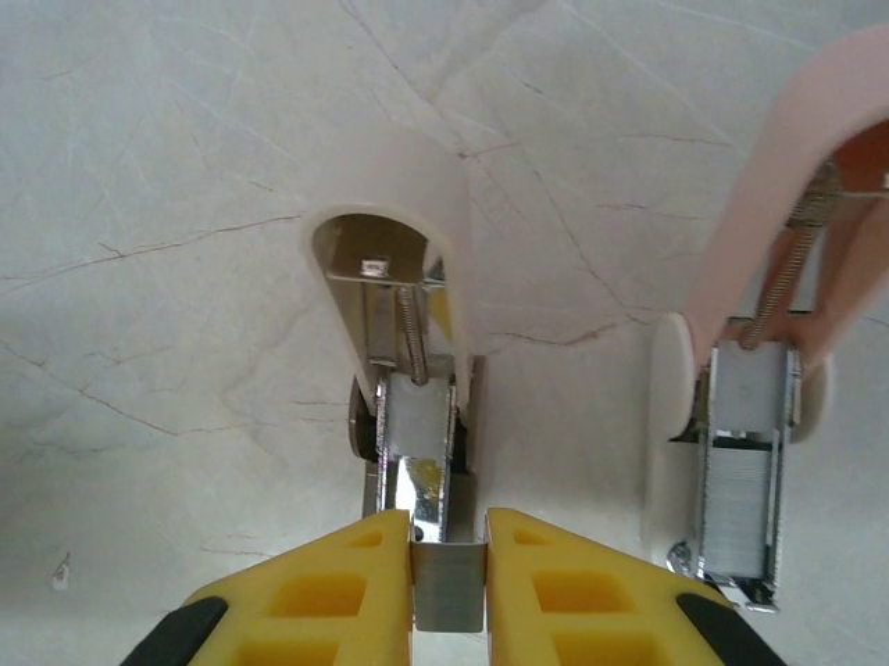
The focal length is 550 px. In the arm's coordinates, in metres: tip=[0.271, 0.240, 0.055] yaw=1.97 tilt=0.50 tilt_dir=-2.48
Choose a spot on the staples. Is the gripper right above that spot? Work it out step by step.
Staples: at (449, 597)
Going straight down, the gripper lands at: (446, 540)
Error right in the image: about 0.000 m
Error up in the image: about -0.010 m
Image right, in the arm's axes = (cos(yaw), sin(yaw)) = (cos(1.97), sin(1.97)) = (-0.389, 0.921)
Image up, in the arm's axes = (-sin(yaw), cos(yaw)) = (-0.921, -0.389)
Move = error right * image right + error up * image up = 0.000 * (-0.389, 0.921) + (-0.010) * (-0.921, -0.389) = (0.009, 0.004) m
New position = tip + move = (0.271, 0.240) + (0.009, 0.004) = (0.280, 0.244) m
Distance to move = sqrt(0.009^2 + 0.004^2) = 0.010 m
Lined up (within 0.02 m)? 0.010 < 0.02, so yes
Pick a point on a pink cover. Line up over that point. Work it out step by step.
Pink cover: at (799, 122)
Going straight down, the gripper lands at: (446, 540)
Error right in the image: about 0.049 m
Error up in the image: about 0.062 m
Image right, in the arm's axes = (cos(yaw), sin(yaw)) = (cos(1.97), sin(1.97)) = (-0.389, 0.921)
Image up, in the arm's axes = (-sin(yaw), cos(yaw)) = (-0.921, -0.389)
Move = error right * image right + error up * image up = 0.049 * (-0.389, 0.921) + 0.062 * (-0.921, -0.389) = (-0.076, 0.021) m
New position = tip + move = (0.271, 0.240) + (-0.076, 0.021) = (0.195, 0.261) m
Distance to move = sqrt((-0.076)^2 + 0.021^2) = 0.079 m
Lined up to begin with (within 0.02 m)? 0.079 >= 0.02, so no
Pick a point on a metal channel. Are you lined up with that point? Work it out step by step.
Metal channel: at (736, 486)
Going straight down, the gripper lands at: (446, 540)
Error right in the image: about 0.055 m
Error up in the image: about 0.005 m
Image right, in the arm's axes = (cos(yaw), sin(yaw)) = (cos(1.97), sin(1.97)) = (-0.389, 0.921)
Image up, in the arm's axes = (-sin(yaw), cos(yaw)) = (-0.921, -0.389)
Move = error right * image right + error up * image up = 0.055 * (-0.389, 0.921) + 0.005 * (-0.921, -0.389) = (-0.026, 0.049) m
New position = tip + move = (0.271, 0.240) + (-0.026, 0.049) = (0.245, 0.289) m
Distance to move = sqrt((-0.026)^2 + 0.049^2) = 0.055 m
Lined up (within 0.02 m)? 0.055 >= 0.02, so no
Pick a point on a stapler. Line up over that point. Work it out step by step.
Stapler: at (410, 416)
Going straight down, the gripper lands at: (446, 540)
Error right in the image: about -0.011 m
Error up in the image: about 0.019 m
Image right, in the arm's axes = (cos(yaw), sin(yaw)) = (cos(1.97), sin(1.97)) = (-0.389, 0.921)
Image up, in the arm's axes = (-sin(yaw), cos(yaw)) = (-0.921, -0.389)
Move = error right * image right + error up * image up = -0.011 * (-0.389, 0.921) + 0.019 * (-0.921, -0.389) = (-0.013, -0.018) m
New position = tip + move = (0.271, 0.240) + (-0.013, -0.018) = (0.258, 0.222) m
Distance to move = sqrt((-0.013)^2 + (-0.018)^2) = 0.022 m
Lined up to begin with (within 0.02 m)? 0.022 >= 0.02, so no
